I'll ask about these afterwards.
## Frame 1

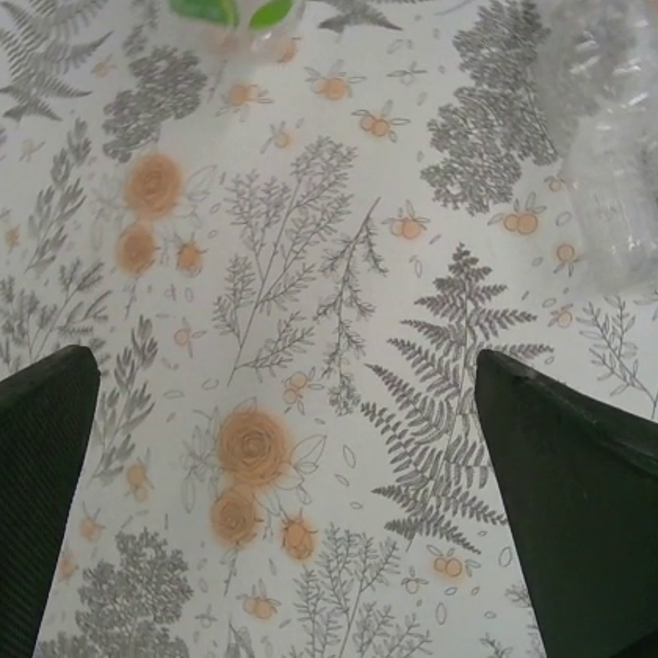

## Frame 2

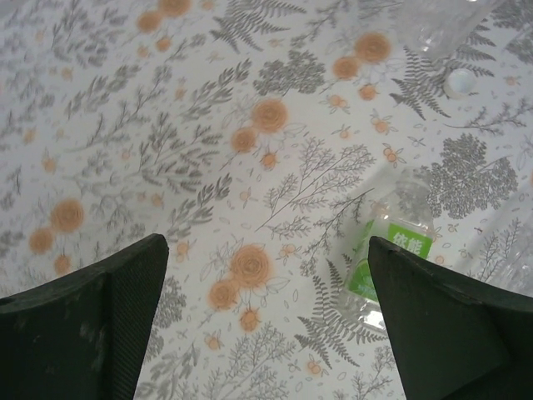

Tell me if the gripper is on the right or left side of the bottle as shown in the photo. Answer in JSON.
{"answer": "left"}
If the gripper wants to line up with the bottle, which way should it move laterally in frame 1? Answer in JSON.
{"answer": "right"}
